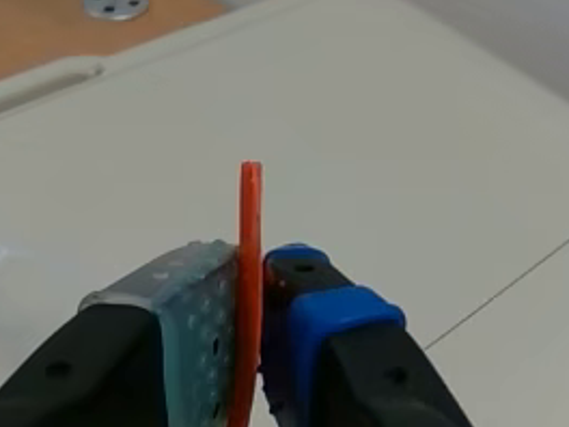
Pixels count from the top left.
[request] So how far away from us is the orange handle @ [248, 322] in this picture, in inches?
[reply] 4.8 inches
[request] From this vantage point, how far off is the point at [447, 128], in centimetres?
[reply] 50.6 centimetres
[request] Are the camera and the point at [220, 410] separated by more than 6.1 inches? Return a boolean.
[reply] False
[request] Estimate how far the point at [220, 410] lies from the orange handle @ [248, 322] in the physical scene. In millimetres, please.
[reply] 13 millimetres
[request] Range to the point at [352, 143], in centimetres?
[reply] 48.8 centimetres
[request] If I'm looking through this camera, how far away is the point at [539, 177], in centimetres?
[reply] 48.0 centimetres
